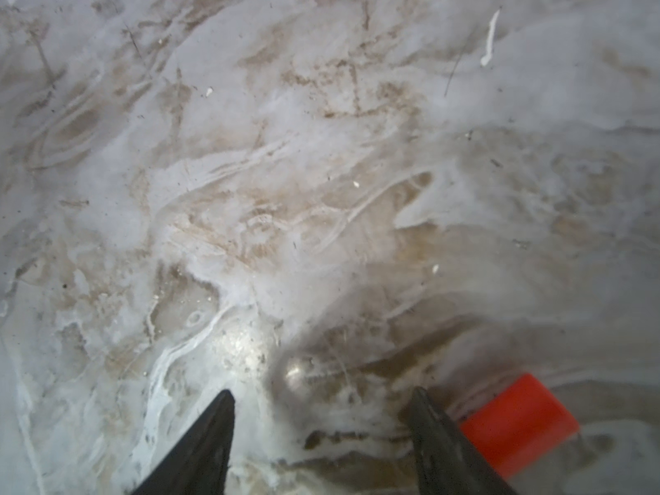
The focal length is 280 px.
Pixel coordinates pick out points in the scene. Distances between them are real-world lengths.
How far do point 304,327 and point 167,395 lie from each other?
69 millimetres

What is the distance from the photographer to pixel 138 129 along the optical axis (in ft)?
0.41

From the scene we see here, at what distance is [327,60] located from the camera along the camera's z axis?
4.27 inches

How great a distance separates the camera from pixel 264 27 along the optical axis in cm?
11.5

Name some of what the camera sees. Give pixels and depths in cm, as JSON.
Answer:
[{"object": "red cap", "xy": [519, 421], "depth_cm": 8.6}]

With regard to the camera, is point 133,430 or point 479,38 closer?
point 479,38

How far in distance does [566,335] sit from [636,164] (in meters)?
0.05

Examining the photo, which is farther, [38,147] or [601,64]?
[38,147]

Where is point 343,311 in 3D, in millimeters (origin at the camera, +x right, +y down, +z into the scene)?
(5, 22, 104)

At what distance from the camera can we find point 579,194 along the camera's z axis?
90mm

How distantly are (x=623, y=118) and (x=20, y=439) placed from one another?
0.921 ft

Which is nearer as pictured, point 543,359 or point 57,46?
point 543,359

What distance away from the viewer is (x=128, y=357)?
0.403ft

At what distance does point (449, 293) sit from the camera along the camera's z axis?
0.10 m

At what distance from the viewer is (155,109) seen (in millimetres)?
124

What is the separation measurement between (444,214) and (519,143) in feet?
0.10

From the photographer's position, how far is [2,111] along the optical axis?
144mm

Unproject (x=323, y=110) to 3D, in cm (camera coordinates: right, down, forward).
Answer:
(-0.3, -5.0, 10.8)
